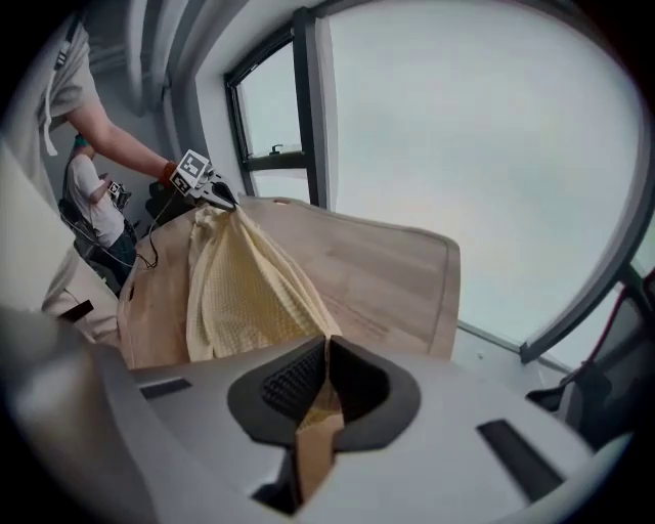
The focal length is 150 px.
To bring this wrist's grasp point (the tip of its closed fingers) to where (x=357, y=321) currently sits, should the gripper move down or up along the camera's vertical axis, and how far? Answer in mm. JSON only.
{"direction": "down", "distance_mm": 40}

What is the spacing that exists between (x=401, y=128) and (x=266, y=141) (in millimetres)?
1017

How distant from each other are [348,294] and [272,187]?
4.240ft

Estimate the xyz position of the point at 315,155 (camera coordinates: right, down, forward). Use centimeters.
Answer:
(-6.1, -55.6, 73.2)

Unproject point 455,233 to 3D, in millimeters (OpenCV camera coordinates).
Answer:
(604, -118, 596)

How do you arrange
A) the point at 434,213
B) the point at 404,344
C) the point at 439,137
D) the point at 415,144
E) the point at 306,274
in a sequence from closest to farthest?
the point at 404,344
the point at 306,274
the point at 439,137
the point at 415,144
the point at 434,213

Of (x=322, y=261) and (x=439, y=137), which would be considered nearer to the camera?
(x=322, y=261)

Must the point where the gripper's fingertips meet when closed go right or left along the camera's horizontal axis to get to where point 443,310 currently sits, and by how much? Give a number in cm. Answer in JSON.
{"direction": "right", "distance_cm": 19.5}

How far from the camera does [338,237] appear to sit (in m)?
0.396

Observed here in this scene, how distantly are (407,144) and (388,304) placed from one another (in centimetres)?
68.6

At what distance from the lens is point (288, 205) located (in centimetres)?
63.0

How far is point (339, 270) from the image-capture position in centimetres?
30.3

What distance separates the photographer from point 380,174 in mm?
687

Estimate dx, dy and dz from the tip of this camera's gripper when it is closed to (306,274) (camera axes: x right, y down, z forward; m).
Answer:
(-0.034, -0.022, 0.192)

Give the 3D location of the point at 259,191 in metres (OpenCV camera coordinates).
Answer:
(-0.678, -0.674, 1.402)

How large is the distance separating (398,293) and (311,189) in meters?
0.824

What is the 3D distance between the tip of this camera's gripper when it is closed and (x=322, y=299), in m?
0.147

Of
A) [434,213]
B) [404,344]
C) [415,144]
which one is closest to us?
[404,344]

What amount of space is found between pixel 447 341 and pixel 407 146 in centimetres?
72.6

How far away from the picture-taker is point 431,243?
35.1 cm

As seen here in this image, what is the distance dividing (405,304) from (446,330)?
0.075 meters

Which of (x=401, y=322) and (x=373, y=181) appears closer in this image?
(x=401, y=322)

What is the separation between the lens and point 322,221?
0.478 metres

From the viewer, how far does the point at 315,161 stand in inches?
29.54

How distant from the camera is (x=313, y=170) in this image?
2.600 feet

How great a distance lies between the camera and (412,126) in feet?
1.543

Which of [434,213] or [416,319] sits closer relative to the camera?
[416,319]
